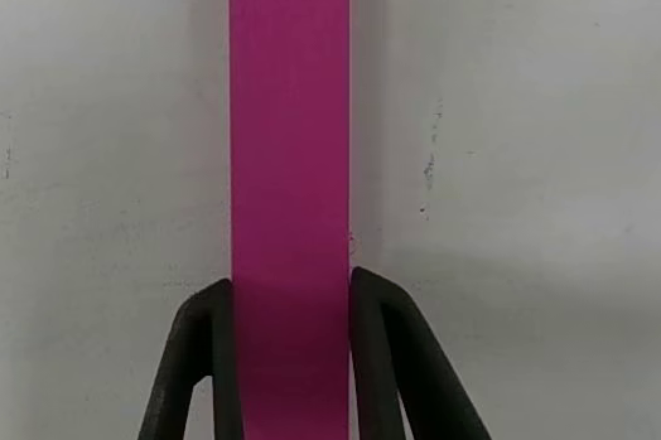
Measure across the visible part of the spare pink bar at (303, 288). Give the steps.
Real size: about 1.7 cm
Edge pixels: (232, 289), (348, 288)
Size in the image = sqrt((348 - 232)^2 + (289 - 288)^2) = 116 px
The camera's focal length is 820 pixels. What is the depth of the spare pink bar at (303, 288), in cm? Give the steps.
Distance = focal length * real size / size in the image = 820 * 1.7 / 116 = 12.0 cm
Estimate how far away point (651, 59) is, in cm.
12.8
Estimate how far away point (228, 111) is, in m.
0.120
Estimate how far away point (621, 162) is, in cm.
12.9
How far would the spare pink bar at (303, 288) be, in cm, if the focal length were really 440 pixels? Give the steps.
Distance = focal length * real size / size in the image = 440 * 1.7 / 116 = 6.4 cm
